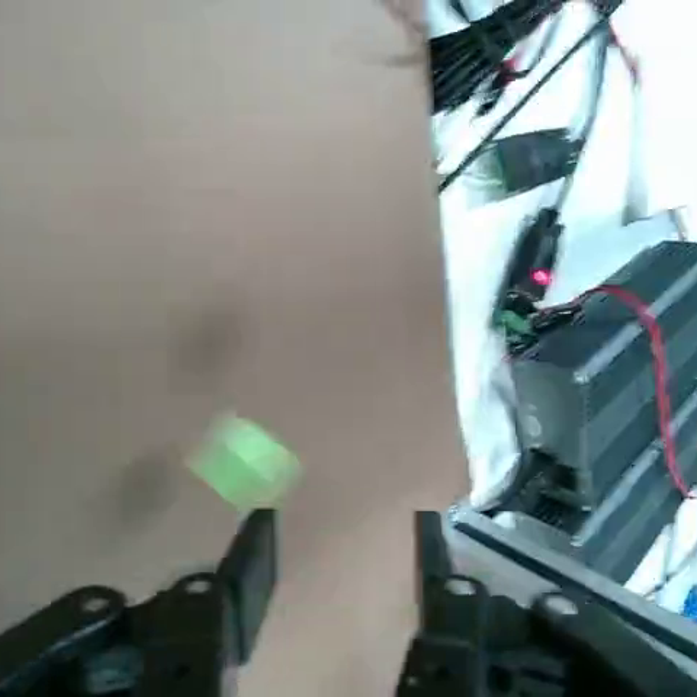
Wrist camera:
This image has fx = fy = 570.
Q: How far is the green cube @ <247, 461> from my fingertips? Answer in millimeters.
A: The fingertips are 36 millimeters from the green cube @ <247, 461>.
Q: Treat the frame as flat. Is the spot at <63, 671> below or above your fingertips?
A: The spot at <63, 671> appears below the fingertips in the frame.
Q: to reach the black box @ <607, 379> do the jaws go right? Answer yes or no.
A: Yes
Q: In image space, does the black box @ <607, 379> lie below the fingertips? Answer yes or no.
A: No.
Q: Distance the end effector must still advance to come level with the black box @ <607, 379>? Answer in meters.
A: I'd say 0.210 meters.
